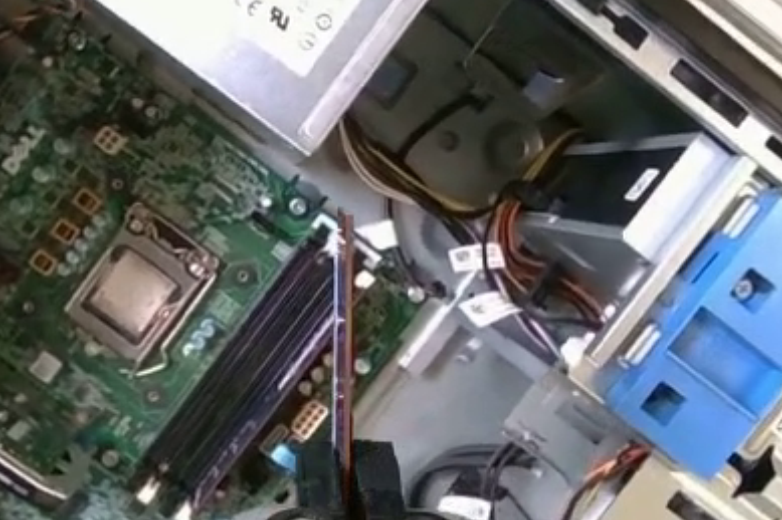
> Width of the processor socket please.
It measures about 4.9 cm.
